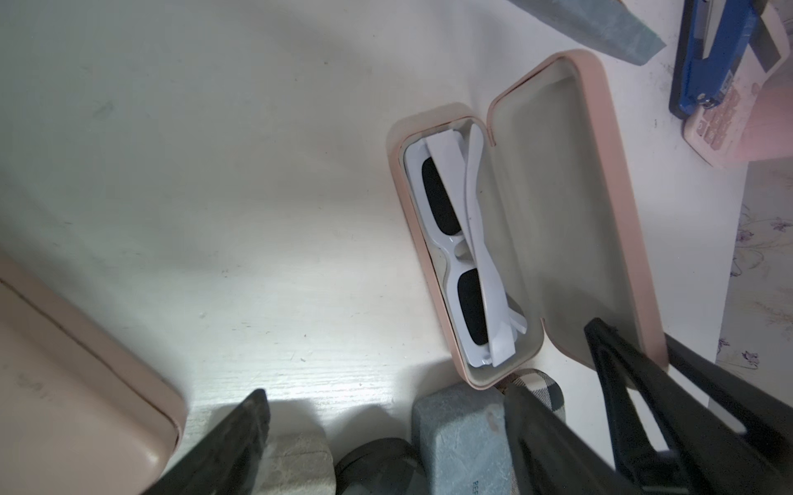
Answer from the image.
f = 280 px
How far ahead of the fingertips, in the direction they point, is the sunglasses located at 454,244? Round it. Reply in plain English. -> Along the gripper's pointing direction, the sunglasses located at 454,244 lies ahead of the fingertips by 11 cm.
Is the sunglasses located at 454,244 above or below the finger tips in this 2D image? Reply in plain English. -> In the 2D image, the sunglasses located at 454,244 is above the finger tips.
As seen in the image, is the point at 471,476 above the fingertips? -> No.
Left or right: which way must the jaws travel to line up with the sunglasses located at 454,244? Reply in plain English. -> The sunglasses located at 454,244 lies to the gripper's right.
